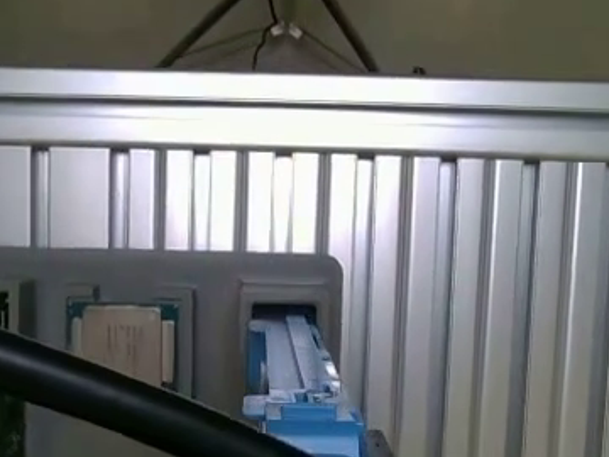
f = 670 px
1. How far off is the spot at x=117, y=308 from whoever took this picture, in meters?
Roughly 0.30 m from the viewpoint.
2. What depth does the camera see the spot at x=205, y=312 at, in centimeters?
Maybe 31 cm.
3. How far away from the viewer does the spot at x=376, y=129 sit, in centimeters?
33 cm from the camera.
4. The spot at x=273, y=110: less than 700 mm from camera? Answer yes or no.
Yes
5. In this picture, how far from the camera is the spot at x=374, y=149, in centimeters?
Roughly 33 cm from the viewpoint.
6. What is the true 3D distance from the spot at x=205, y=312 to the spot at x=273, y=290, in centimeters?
Around 4 cm, point to point.
